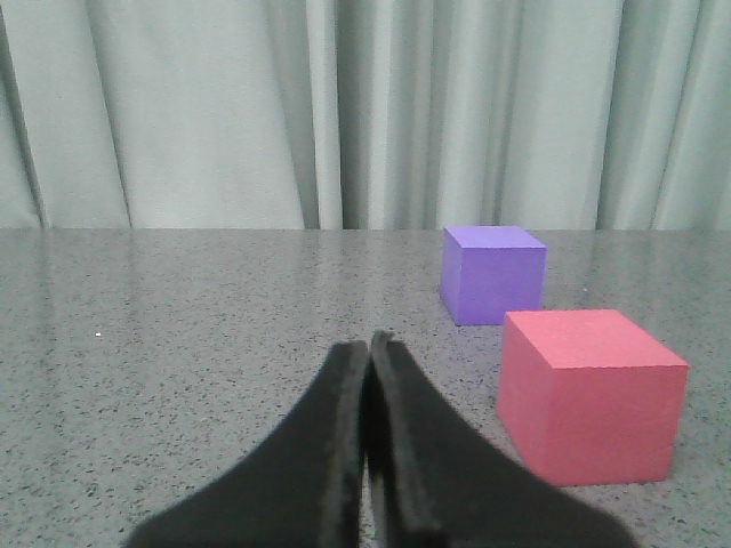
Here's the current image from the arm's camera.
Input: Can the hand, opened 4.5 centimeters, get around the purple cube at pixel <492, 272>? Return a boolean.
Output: false
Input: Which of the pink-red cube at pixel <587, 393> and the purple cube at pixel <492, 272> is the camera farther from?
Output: the purple cube
